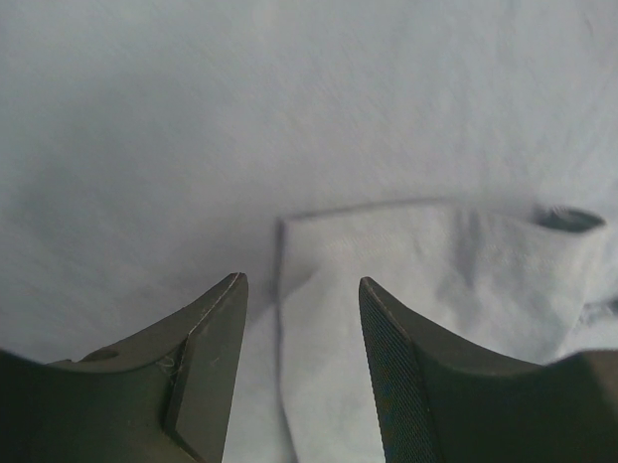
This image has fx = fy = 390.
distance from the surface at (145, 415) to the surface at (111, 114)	103 mm.
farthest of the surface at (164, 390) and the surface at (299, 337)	The surface at (299, 337).
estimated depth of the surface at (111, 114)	126 mm.
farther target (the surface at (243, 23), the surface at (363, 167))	The surface at (363, 167).
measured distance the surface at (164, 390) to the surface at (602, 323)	332 mm.
